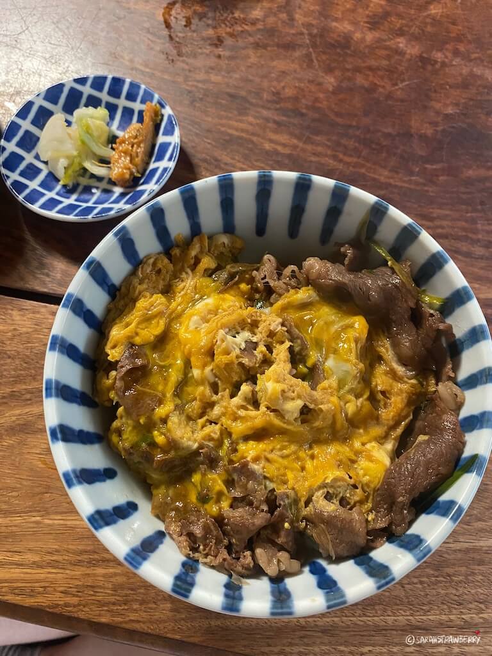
[request] Which is farther away in this picture, the thin sliced beef seen at [386, 308] or the point at [56, 259]? Use a full sentence.
[reply] Measured from the camera, the farther of the thin sliced beef seen at [386, 308] and the point at [56, 259] is the point at [56, 259].
[request] Which is farther away in this picture, the point at [147, 171] or the point at [328, 363]? Use a full sentence.
[reply] Measured from the camera, the farther of the point at [147, 171] and the point at [328, 363] is the point at [147, 171].
[request] Find the depth of the scrambled egg seen at [256, 389]. Use a full sentence.
[reply] Measured from the camera, the scrambled egg seen at [256, 389] is 25.4 centimeters away.
[request] What's the depth to the green onion seen at [408, 278]? Use a full sentence.
[reply] Seen from the camera, the green onion seen at [408, 278] lies at a depth of 26.0 centimeters.
